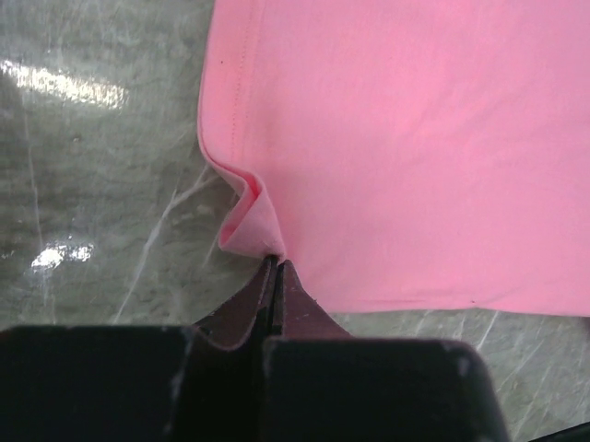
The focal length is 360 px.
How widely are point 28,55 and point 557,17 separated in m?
0.34

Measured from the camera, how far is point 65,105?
0.15 meters

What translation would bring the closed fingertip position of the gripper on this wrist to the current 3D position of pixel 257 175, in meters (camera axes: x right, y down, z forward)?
(-0.014, -0.044, 0.046)

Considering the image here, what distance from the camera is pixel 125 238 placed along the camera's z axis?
174 mm

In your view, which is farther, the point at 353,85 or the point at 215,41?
the point at 353,85

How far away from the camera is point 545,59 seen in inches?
10.55

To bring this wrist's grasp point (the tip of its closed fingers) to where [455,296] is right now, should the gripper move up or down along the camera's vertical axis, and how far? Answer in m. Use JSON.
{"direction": "down", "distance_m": 0.039}

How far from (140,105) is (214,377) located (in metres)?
0.15

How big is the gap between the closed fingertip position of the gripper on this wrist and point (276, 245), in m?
0.05

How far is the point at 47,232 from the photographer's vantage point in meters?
0.16

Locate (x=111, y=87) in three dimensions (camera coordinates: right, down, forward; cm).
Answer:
(-8.1, -6.1, 15.9)

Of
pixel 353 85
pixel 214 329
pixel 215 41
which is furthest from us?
pixel 353 85

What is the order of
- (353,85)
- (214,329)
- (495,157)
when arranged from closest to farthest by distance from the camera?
(214,329) → (353,85) → (495,157)

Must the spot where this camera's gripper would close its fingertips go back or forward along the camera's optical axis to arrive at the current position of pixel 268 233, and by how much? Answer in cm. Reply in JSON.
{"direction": "forward", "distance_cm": 5.0}

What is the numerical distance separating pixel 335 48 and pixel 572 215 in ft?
0.88

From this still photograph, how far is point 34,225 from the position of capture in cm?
15.7

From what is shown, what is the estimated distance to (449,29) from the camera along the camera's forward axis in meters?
0.23

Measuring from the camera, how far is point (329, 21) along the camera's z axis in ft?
0.64

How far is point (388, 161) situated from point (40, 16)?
0.617 ft

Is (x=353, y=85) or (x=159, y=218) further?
(x=353, y=85)

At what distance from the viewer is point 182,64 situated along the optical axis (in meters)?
0.17

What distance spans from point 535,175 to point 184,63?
0.908 feet

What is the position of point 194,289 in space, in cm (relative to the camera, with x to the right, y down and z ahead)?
(-5.3, 3.6, 19.4)

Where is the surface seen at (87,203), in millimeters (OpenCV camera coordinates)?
(-95, -9, 164)

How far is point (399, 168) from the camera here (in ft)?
0.76

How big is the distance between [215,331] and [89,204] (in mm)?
122

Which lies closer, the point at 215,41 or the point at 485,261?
the point at 215,41
